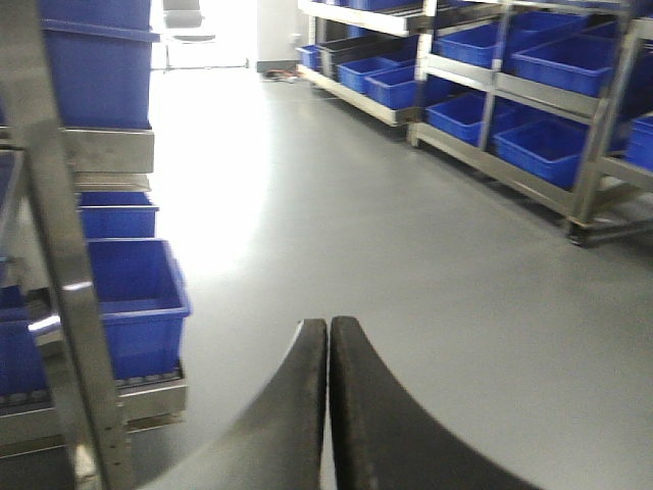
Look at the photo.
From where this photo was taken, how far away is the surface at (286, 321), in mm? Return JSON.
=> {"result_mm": 1621}
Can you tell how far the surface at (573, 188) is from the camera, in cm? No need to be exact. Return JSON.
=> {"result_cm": 218}
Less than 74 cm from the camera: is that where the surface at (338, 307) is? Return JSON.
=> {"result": false}
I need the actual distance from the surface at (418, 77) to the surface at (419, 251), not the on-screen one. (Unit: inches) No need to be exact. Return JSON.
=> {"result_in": 61}
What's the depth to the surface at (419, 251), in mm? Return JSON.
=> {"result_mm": 2068}
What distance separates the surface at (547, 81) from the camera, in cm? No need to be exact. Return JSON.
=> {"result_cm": 226}
